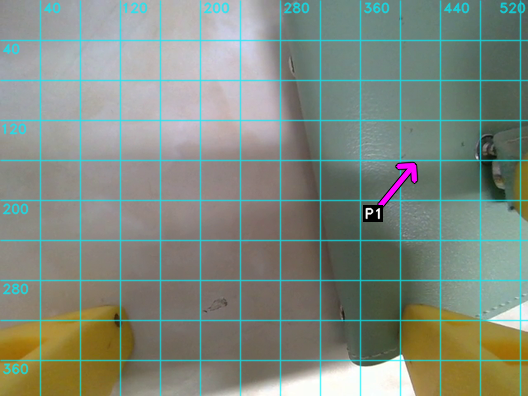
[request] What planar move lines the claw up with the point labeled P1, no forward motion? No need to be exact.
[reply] Right 40mm, up 43mm.
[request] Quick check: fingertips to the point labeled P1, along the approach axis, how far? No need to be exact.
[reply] 12mm.
